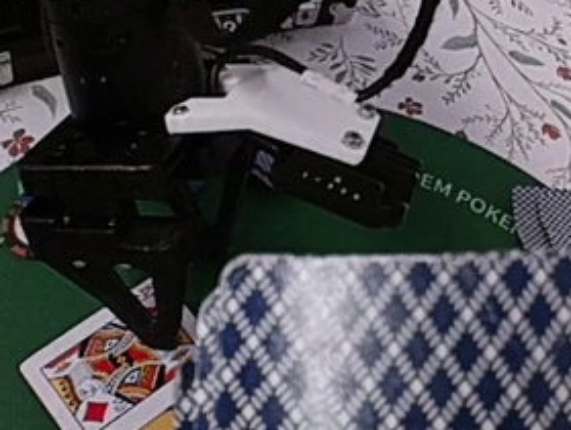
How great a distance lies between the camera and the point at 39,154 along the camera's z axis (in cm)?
25.4

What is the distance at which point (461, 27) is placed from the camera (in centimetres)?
51.7

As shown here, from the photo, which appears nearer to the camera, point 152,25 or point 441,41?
point 152,25

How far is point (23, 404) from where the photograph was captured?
11.88 inches

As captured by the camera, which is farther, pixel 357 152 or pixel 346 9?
pixel 346 9

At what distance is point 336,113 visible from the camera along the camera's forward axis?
25.4 centimetres

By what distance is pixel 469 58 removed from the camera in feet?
1.625

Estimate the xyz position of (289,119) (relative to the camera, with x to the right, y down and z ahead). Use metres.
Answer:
(0.001, -0.034, 0.246)

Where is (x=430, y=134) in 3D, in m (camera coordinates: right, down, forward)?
(0.092, -0.052, 0.439)

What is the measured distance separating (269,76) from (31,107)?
0.207 meters

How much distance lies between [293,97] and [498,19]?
0.345m

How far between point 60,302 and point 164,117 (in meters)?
0.134

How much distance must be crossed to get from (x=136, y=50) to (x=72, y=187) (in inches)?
2.12

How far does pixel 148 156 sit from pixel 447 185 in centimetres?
23.0

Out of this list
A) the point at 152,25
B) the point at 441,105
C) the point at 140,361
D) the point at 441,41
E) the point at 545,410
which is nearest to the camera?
the point at 545,410

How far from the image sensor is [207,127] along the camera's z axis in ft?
0.823

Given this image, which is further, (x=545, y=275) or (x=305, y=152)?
(x=305, y=152)

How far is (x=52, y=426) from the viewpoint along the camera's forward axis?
0.298 m

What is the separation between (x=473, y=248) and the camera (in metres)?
0.391

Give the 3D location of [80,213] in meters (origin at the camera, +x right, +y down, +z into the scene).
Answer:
(-0.077, -0.001, 0.255)

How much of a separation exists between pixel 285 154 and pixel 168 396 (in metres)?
0.130

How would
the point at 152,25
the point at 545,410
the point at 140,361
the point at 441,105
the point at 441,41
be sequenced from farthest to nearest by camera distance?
1. the point at 441,41
2. the point at 441,105
3. the point at 140,361
4. the point at 152,25
5. the point at 545,410

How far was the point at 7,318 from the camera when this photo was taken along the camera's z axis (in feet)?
1.064
